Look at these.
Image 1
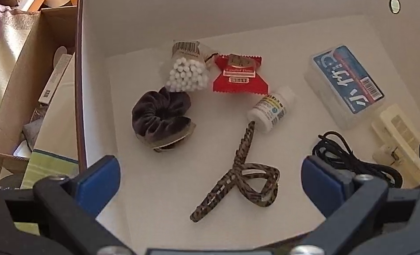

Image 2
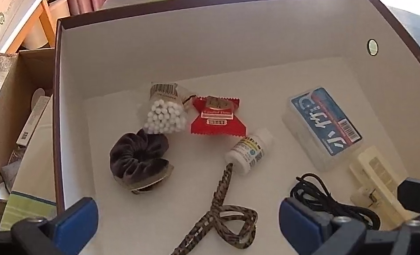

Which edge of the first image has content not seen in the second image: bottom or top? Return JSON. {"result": "bottom"}
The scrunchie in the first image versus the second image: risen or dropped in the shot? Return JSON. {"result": "risen"}
